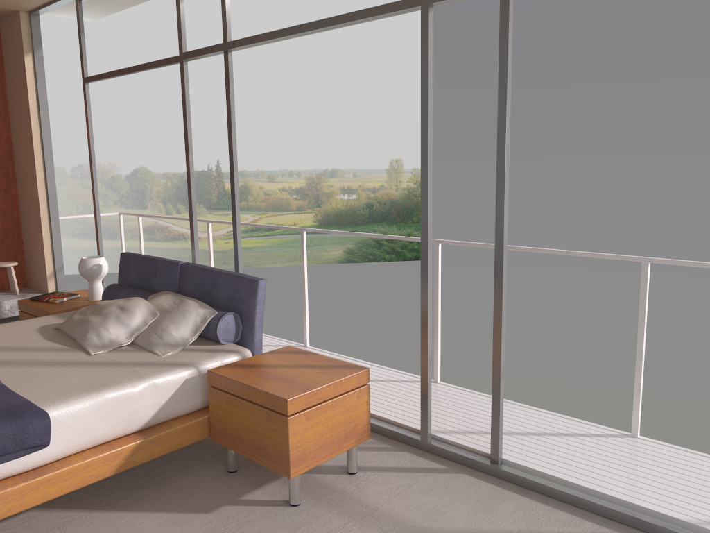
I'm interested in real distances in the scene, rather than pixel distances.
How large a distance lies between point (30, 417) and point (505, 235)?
229 cm

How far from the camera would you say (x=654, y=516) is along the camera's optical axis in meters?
2.71

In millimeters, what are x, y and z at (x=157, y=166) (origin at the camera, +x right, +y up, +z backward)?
(-7289, 3676, -22719)

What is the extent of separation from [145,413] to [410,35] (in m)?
22.5

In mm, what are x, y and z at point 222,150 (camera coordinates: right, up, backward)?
(-4952, 4332, -22934)

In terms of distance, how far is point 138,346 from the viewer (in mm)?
3589

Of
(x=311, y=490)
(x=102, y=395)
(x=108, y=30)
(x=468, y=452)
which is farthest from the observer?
(x=108, y=30)

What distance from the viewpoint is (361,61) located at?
23.1 meters

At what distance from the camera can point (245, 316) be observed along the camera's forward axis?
3663mm

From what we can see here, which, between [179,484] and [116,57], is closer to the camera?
[179,484]

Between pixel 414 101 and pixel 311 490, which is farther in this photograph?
pixel 414 101

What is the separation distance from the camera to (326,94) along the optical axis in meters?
23.1

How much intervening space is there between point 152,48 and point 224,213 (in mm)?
6387

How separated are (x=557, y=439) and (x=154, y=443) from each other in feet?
7.03

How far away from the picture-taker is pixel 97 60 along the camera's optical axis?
2185 cm

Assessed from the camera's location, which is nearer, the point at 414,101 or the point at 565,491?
the point at 565,491

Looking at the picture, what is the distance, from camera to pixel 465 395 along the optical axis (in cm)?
406

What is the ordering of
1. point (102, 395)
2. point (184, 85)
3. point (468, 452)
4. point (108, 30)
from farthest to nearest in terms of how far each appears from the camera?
point (108, 30) → point (184, 85) → point (468, 452) → point (102, 395)

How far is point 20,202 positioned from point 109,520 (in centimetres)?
508

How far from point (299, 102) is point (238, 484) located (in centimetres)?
2124

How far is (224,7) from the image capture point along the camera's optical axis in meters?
4.18

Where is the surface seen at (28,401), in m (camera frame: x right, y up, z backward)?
(-1.47, -0.61, -2.78)

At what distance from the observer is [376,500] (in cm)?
296
